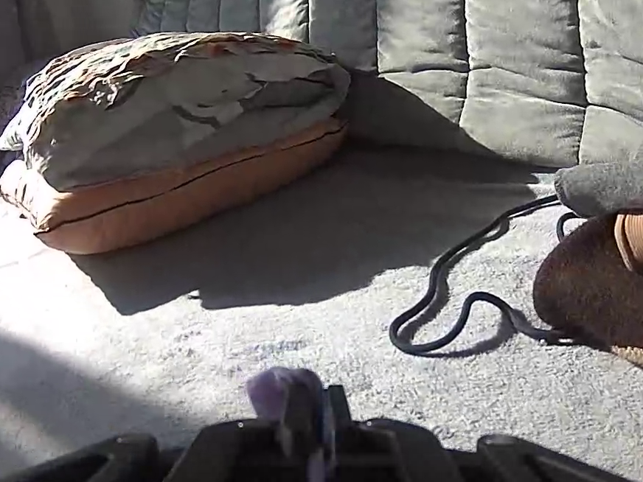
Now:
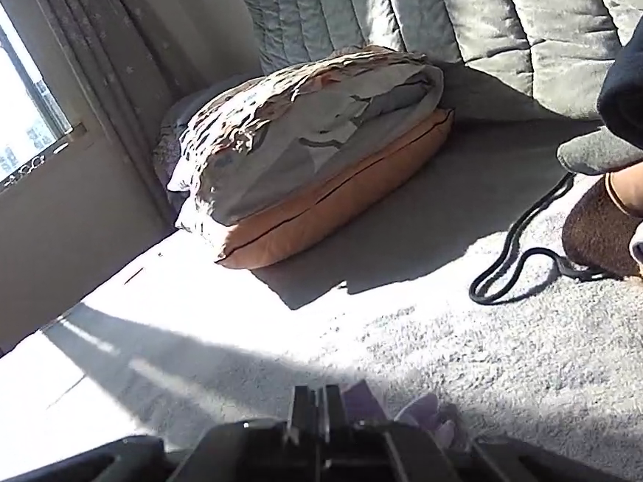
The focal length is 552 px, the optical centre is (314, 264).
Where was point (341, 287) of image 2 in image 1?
[192, 297]
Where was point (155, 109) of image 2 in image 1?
[2, 66]
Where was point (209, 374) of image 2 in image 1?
[6, 379]
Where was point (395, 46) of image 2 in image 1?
[298, 39]
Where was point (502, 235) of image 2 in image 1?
[422, 271]
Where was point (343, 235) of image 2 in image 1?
[195, 236]
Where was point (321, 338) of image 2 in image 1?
[165, 361]
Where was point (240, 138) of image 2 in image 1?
[102, 88]
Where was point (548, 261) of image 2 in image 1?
[495, 311]
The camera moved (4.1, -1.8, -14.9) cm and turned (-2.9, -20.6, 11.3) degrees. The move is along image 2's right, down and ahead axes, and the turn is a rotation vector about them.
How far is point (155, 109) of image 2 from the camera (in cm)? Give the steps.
Same point in image 1: (2, 66)
Lens distortion: too large to triangulate
Depth by eye ≈ 238.3 cm
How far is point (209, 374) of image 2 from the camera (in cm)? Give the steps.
Same point in image 1: (6, 379)
Lens distortion: too large to triangulate
Depth by eye ≈ 62.2 cm
